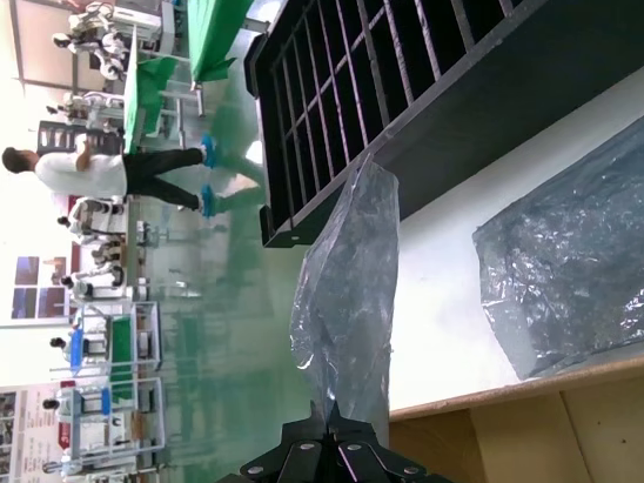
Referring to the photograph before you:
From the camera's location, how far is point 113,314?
20.919 ft

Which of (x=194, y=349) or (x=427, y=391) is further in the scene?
(x=194, y=349)

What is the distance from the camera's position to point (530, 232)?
17.36 inches

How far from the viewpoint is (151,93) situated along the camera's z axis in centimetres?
473.1

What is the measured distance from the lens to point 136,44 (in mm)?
4796

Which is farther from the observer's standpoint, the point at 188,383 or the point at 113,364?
the point at 113,364

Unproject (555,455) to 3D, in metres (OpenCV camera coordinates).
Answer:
(0.217, 0.200, 0.431)

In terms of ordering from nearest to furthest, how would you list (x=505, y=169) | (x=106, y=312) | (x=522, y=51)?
(x=522, y=51)
(x=505, y=169)
(x=106, y=312)

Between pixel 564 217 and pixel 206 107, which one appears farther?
pixel 206 107

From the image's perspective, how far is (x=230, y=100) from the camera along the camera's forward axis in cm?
403.0

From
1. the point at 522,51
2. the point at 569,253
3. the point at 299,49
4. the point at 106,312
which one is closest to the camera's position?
the point at 522,51

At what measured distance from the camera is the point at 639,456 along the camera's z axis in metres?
0.37

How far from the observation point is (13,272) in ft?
22.02

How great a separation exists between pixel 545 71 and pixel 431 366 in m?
0.35

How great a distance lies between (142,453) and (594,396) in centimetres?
657.9

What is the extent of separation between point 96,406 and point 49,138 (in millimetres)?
4064

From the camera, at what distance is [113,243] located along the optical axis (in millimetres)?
4713

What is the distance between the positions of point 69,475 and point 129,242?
3.35 metres

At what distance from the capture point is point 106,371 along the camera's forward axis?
6.12m

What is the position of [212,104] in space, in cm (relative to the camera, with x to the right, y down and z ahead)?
(-109.3, -136.4, 455.5)

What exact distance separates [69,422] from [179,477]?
1781 mm

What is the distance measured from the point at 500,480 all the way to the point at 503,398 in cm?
22.6

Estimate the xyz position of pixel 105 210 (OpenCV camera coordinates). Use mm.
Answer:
(-2211, -311, 4617)
